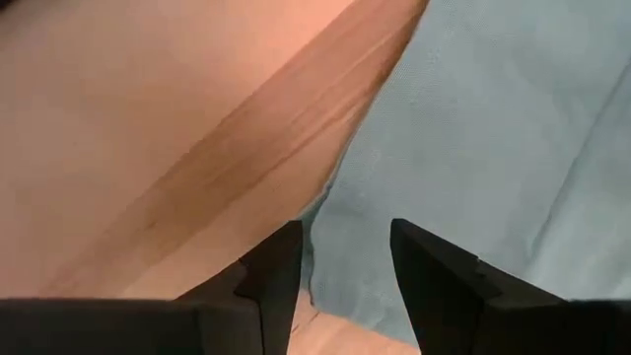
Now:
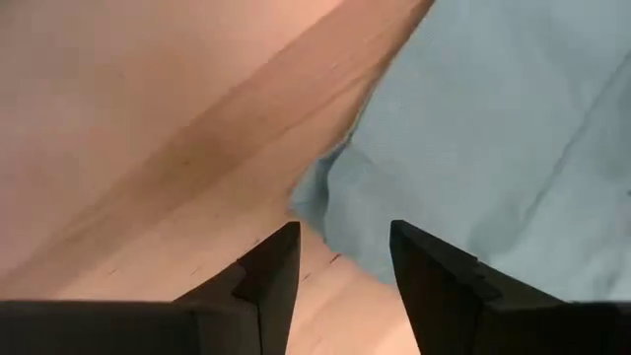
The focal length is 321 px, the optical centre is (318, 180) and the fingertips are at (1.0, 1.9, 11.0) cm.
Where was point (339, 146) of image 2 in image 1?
[318, 200]
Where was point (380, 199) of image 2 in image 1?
[370, 247]
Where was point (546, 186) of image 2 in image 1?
[552, 215]
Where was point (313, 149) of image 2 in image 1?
[294, 198]
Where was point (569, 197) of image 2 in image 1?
[578, 224]
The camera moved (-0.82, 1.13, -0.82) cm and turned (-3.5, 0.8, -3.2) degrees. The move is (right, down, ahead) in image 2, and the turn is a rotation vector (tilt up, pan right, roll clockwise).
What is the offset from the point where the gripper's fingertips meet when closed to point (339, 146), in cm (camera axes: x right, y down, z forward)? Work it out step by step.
Same point in image 1: (318, 200)
Lens distortion: small
Corrected for the turn = (318, 200) rotated by (3.5, -0.8, 3.2) degrees = (313, 180)
Parallax in y = 180 - 146 = 34 px
Pixels from centre = 180 - 180 = 0 px
Depth = (focal length * move down - pixels from centre * move ahead) / parallax = (321 * 1.13 - 0 * (-0.82)) / 34 = (362.73 - 0) / 34 = 362.73 / 34 = 10.7 cm
Right of the camera = (x - centre x) * depth / focal length = (339 - 318) * 10.7 / 321 = 0.7 cm
Down from the camera = (y - centre y) * depth / focal length = (146 - 180) * 10.7 / 321 = -1.1 cm
From the fingertips = (right, down, depth) - fingertips = (0.7, -1.1, 10.7) - (1.0, 1.9, 11.0) = (-0.3, -3.0, -0.3) cm
Would closing now pinch that exact spot? no
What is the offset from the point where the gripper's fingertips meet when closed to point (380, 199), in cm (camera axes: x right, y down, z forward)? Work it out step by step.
Same point in image 1: (370, 247)
Lens distortion: small
Corrected for the turn = (370, 247) rotated by (3.5, -0.8, 3.2) degrees = (362, 229)
Parallax in y = 229 - 199 = 30 px
Pixels from centre = 229 - 180 = 49 px
Depth = (focal length * move down - pixels from centre * move ahead) / parallax = (321 * 1.13 - 49 * (-0.82)) / 30 = (362.73 - (-40.18)) / 30 = 402.91 / 30 = 13.4 cm
Right of the camera = (x - centre x) * depth / focal length = (380 - 318) * 13.4 / 321 = 2.6 cm
Down from the camera = (y - centre y) * depth / focal length = (199 - 180) * 13.4 / 321 = 0.8 cm
From the fingertips = (right, down, depth) - fingertips = (2.6, 0.8, 13.4) - (1.0, 1.9, 11.0) = (1.6, -1.1, 2.4) cm
Would closing now pinch that exact spot? no
